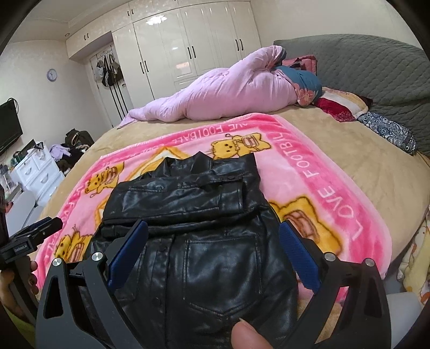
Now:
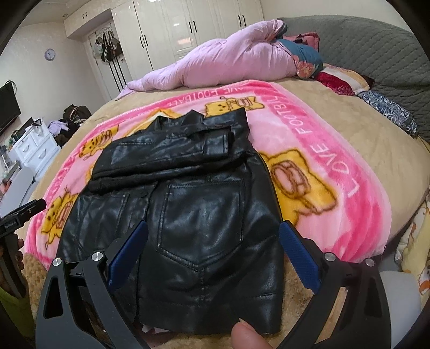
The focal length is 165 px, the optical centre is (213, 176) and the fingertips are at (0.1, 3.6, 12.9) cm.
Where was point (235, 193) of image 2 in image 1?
[252, 248]
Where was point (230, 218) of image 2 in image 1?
[250, 273]
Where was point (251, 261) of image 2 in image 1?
[270, 309]
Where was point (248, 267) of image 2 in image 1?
[267, 314]
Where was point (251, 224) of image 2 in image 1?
[268, 279]
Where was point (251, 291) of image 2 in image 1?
[271, 333]
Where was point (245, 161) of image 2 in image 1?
[259, 214]
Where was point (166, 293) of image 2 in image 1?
[194, 337]
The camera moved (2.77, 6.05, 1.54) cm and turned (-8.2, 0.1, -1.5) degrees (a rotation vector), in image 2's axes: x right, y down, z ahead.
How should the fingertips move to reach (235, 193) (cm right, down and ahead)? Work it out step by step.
Match in image 1: (252, 248)
Lens distortion: too large to triangulate
Depth by eye ≈ 25.3 cm
Right of the camera = (x - centre x) · depth / focal length = (235 - 213) · 25.3 / 165 = 3.4 cm
Down from the camera = (y - centre y) · depth / focal length = (193 - 176) · 25.3 / 165 = 2.6 cm
From the fingertips = (right, down, depth) - fingertips = (3.4, 2.6, 25.3) - (0.1, 3.6, 12.9) = (3.3, -1.0, 12.4) cm
Would closing now pinch that exact spot? no
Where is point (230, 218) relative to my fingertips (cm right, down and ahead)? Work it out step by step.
Match in image 1: (250, 273)
Lens distortion: too large to triangulate
Depth by eye ≈ 22.1 cm
Right of the camera ≈ 2.4 cm
Down from the camera ≈ 5.8 cm
From the fingertips = (right, down, depth) - fingertips = (2.4, 5.8, 22.1) - (0.1, 3.6, 12.9) = (2.3, 2.2, 9.2) cm
Would closing now pinch that exact spot? no
